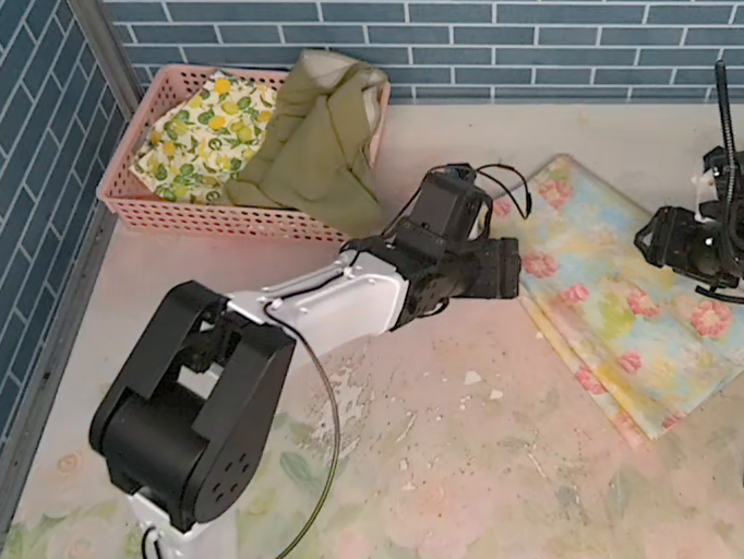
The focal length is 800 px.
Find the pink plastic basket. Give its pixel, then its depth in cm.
(254, 151), 114.7 cm
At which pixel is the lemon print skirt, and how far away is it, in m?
(183, 139), 1.145 m
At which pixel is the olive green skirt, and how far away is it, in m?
(316, 151), 1.075 m
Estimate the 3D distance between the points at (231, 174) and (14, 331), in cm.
32.6
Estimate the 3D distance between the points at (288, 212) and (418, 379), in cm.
26.6
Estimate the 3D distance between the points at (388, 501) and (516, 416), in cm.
16.8
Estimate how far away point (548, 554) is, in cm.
82.7
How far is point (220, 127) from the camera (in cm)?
117.3
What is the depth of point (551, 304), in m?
1.00
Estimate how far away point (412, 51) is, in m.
1.22
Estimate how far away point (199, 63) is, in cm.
121.3
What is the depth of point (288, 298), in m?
0.57
